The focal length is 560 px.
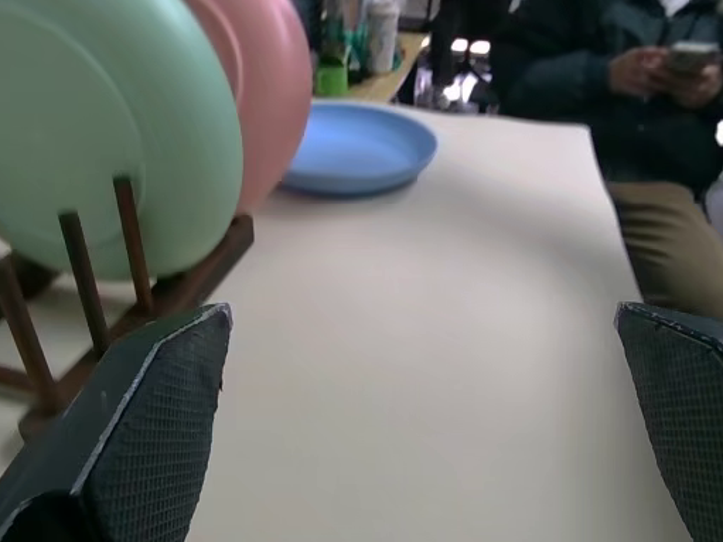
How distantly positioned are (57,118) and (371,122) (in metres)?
0.405

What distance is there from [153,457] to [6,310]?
0.675ft

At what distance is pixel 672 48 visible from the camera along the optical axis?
0.892 metres

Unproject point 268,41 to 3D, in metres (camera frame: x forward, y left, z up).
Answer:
(0.341, 0.056, 0.140)

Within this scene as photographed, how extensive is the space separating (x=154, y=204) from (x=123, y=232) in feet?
0.070

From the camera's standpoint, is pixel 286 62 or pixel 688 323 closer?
pixel 688 323

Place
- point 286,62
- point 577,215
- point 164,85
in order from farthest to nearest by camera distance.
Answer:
1. point 577,215
2. point 286,62
3. point 164,85

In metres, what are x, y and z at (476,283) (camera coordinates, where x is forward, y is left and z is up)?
(0.380, -0.079, -0.009)

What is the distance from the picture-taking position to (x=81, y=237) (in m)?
0.269

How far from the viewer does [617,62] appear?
0.944m

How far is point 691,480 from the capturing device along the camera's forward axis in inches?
3.01

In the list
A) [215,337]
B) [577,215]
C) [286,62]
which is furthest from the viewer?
[577,215]

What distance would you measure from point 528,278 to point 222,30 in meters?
0.254

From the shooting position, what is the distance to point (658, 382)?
0.087 m

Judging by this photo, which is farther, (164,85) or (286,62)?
(286,62)

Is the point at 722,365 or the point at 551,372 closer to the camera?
the point at 722,365

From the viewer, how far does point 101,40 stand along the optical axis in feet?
0.801

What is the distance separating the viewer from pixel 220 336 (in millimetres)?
98

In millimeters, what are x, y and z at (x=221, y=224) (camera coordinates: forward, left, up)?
(316, 78, 26)

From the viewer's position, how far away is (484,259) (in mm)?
408

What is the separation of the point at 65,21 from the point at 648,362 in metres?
0.263

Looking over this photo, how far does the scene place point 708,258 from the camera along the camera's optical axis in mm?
886
